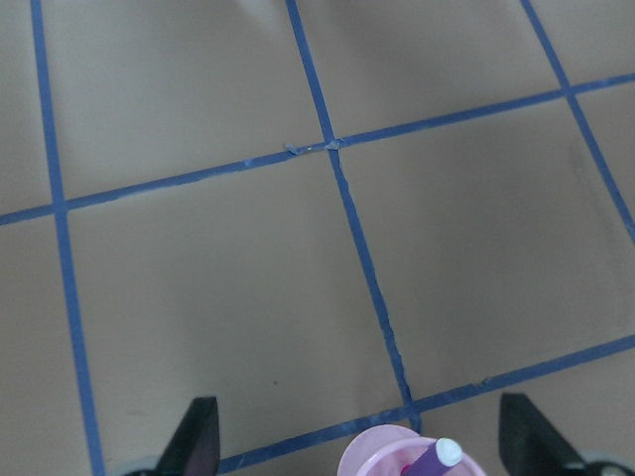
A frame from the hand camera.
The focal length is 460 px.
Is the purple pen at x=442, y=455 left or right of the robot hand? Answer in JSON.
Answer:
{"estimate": "right"}
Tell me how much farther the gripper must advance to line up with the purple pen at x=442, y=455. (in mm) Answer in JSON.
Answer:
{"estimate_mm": 89}
